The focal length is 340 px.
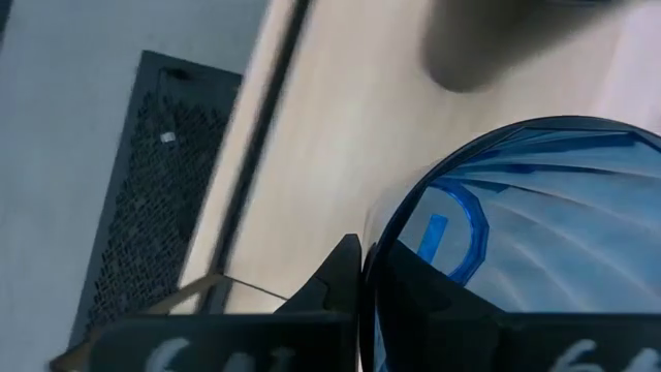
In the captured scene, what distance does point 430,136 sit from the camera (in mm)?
223

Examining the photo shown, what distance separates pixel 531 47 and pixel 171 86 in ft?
1.81

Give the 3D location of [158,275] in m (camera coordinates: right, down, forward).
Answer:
(-0.315, 0.155, 0.596)

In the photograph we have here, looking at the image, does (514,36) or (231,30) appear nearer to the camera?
(514,36)

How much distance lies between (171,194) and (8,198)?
1.23m

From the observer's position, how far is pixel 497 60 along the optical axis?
8.55 inches

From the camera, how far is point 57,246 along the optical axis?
1.28m

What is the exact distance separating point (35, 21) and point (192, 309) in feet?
5.20

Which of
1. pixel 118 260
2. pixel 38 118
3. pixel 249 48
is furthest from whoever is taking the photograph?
pixel 38 118

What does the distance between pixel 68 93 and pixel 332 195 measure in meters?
1.47

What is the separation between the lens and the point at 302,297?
0.07 meters

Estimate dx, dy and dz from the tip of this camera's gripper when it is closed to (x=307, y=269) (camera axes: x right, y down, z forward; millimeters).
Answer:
(-29, 38, 130)

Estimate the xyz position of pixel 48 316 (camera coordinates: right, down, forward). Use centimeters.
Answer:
(-112.3, 50.1, 129.9)

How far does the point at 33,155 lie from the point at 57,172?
120 mm

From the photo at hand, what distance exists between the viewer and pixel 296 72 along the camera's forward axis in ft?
0.78

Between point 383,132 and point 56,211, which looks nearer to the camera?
point 383,132

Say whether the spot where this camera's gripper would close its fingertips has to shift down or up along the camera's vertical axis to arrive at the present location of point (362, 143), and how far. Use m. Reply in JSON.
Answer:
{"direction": "up", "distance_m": 0.051}

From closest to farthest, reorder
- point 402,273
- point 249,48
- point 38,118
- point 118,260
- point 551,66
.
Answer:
1. point 402,273
2. point 551,66
3. point 118,260
4. point 249,48
5. point 38,118

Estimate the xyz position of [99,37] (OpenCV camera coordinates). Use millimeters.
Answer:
(-865, -559, 1221)

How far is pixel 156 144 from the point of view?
0.58 metres

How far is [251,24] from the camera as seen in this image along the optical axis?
1.14 metres

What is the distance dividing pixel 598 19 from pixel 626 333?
10.16 inches

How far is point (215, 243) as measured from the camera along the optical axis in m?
0.28

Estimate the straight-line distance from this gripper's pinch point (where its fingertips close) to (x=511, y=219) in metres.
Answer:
0.07

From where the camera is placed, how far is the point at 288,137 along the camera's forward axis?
239mm

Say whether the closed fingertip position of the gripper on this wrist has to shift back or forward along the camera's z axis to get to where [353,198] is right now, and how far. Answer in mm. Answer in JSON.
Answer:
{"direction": "forward", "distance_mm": 123}

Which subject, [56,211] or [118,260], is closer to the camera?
[118,260]
